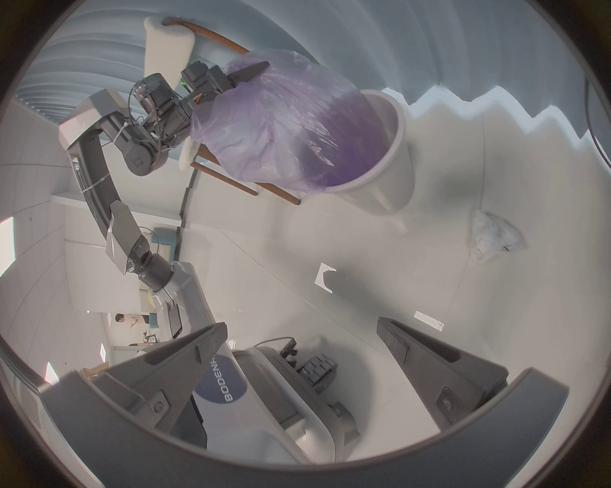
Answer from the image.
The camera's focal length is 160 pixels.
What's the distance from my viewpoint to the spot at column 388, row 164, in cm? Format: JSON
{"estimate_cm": 20.2}
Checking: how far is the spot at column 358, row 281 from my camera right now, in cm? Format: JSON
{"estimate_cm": 44.5}
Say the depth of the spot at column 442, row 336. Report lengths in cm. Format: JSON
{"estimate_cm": 27.4}
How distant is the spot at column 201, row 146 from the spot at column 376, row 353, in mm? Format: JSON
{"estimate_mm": 725}
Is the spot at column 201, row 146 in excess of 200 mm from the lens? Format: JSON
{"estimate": true}
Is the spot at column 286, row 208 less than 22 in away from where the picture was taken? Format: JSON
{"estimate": false}
